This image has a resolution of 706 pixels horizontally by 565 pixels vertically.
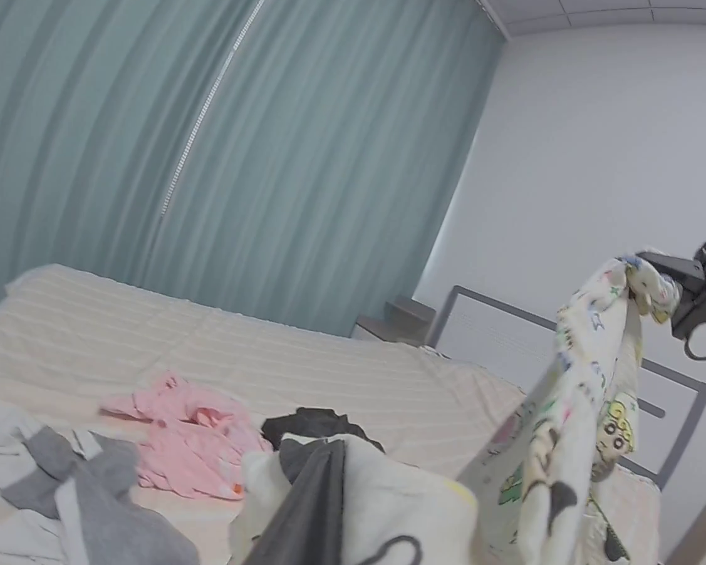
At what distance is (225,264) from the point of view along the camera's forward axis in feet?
4.742

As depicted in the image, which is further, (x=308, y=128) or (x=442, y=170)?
(x=442, y=170)

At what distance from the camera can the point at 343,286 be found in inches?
75.24

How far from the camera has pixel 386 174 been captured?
184.1 centimetres

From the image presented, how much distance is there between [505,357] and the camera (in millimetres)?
1640

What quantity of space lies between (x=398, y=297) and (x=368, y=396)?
1313 mm

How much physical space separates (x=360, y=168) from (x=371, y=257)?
21.01 inches

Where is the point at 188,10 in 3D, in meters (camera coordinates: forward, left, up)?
(0.972, 0.662, 1.099)

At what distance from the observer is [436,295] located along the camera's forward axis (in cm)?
213.1

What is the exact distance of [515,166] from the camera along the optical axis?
1.888 meters

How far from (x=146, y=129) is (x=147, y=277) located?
611mm

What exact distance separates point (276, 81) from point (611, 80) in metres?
1.973

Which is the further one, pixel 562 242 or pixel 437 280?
pixel 437 280

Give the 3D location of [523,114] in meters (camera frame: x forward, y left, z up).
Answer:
(1.903, -1.165, 1.138)

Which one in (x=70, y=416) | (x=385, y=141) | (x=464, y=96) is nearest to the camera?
(x=70, y=416)

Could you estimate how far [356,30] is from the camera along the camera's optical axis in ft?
4.707

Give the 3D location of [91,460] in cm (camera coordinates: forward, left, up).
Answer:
(24.4, 26.2, -18.1)

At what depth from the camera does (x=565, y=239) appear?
1.560 meters

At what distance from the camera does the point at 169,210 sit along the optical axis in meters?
1.213

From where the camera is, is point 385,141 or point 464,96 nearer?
point 385,141

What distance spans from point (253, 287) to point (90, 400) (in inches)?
45.98

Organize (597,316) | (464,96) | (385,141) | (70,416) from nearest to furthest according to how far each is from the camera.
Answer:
1. (597,316)
2. (70,416)
3. (385,141)
4. (464,96)

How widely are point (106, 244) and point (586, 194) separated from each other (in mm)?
2325
